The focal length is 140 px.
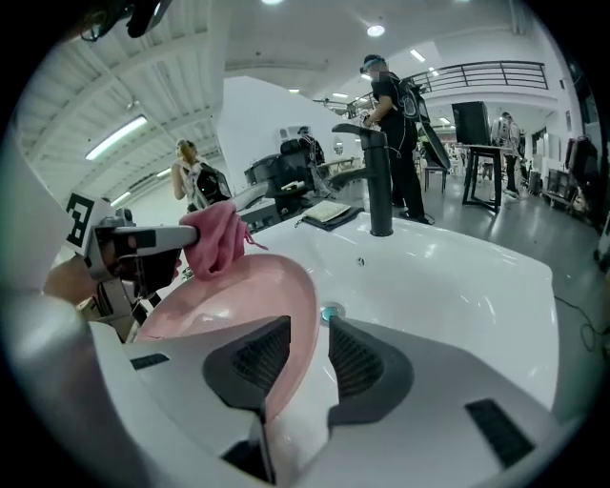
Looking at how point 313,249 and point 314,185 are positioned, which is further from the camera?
point 314,185

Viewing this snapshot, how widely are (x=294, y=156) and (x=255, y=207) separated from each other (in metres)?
1.415

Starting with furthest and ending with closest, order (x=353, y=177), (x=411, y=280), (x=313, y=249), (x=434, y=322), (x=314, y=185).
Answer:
(x=314, y=185) → (x=313, y=249) → (x=353, y=177) → (x=411, y=280) → (x=434, y=322)

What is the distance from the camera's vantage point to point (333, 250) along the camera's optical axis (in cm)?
28.7

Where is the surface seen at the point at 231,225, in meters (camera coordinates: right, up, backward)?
(-0.103, 0.029, -0.179)

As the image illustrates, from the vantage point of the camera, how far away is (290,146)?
1.947 metres

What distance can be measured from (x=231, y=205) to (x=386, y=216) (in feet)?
0.830

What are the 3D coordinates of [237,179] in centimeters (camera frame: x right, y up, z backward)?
(-132.3, 127.4, -242.6)

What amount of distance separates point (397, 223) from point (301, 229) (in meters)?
0.240

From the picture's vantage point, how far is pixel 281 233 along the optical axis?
16.40 inches

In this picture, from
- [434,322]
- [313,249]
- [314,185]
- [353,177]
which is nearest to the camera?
[434,322]

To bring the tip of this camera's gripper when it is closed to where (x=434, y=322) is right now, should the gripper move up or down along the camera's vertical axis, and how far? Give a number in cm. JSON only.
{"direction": "down", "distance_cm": 2.4}

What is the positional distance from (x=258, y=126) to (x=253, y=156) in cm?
69.4

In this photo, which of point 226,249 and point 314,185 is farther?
point 314,185

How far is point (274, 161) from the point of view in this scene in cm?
203.4

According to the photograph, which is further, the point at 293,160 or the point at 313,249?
the point at 293,160

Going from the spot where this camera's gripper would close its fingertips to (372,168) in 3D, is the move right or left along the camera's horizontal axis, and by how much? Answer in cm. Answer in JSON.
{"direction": "right", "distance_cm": 10.9}

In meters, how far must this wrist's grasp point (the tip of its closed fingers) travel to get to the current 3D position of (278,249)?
0.259

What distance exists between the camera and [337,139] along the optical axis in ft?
11.519

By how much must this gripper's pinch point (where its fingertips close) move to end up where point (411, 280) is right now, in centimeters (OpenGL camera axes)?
(14.1, 0.9, -5.6)

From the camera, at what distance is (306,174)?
2040mm

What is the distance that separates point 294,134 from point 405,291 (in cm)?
384.5

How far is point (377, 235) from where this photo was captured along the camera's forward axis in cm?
26.1

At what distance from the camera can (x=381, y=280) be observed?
0.612ft

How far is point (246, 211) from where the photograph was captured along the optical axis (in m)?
1.070

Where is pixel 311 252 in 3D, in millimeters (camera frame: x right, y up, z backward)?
(7, -11, -309)

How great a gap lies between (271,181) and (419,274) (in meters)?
2.288
